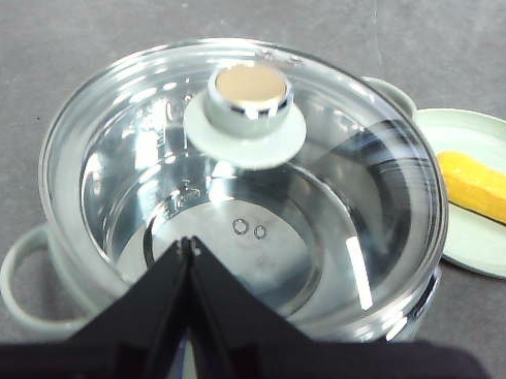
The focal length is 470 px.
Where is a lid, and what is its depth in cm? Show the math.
Location: (245, 146)
Endpoints: (46, 141), (444, 220)
Apparent size = sqrt((444 - 46)^2 + (220 - 141)^2) = 406 px
Actual size ≈ 23.3 cm
Depth = focal length * actual size / apparent size = 470 * 23.3 / 406 = 27.0 cm
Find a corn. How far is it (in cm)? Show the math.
Location: (479, 188)
Endpoints: (466, 207), (484, 164)
Apparent size = sqrt((484 - 466)^2 + (207 - 164)^2) = 47 px
Actual size ≈ 4.2 cm
Depth = focal length * actual size / apparent size = 470 * 4.2 / 47 = 42.0 cm
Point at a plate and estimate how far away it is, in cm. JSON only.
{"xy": [476, 240], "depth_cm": 41.5}
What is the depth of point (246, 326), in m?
0.083
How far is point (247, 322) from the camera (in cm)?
8.5
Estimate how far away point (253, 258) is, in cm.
34.4
